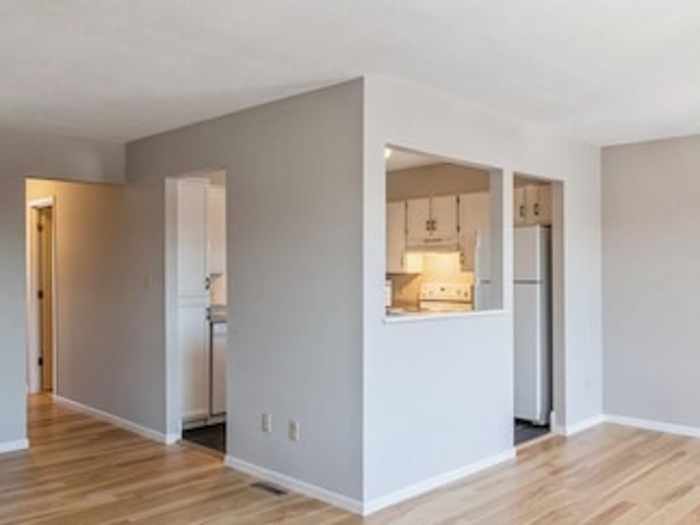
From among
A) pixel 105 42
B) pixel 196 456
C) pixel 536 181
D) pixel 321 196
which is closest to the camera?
pixel 105 42

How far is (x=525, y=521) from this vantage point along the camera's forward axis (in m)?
3.62

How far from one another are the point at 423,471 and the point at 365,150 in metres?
2.00

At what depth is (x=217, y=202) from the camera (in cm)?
634

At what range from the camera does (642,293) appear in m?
5.92

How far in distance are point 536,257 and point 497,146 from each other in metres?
1.42

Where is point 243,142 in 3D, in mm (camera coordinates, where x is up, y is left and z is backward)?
(821, 738, -4686)

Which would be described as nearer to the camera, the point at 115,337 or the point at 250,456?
the point at 250,456

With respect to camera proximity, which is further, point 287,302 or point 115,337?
point 115,337

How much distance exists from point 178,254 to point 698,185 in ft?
14.3

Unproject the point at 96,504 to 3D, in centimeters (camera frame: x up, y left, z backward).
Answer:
(-145, 152, -388)

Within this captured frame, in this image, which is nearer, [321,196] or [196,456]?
[321,196]

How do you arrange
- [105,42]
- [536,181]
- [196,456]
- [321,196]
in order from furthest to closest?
[536,181] > [196,456] > [321,196] > [105,42]

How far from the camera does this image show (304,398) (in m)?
4.14

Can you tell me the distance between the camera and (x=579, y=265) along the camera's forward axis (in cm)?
589

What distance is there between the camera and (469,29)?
321 centimetres

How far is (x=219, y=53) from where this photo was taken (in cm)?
350

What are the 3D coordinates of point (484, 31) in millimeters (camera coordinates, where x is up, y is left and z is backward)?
(1076, -630, -3236)

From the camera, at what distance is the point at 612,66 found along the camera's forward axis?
379 centimetres

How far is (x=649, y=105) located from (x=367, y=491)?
3197mm

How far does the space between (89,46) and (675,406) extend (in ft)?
17.1

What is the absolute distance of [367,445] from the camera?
149 inches

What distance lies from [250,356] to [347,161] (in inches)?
59.9
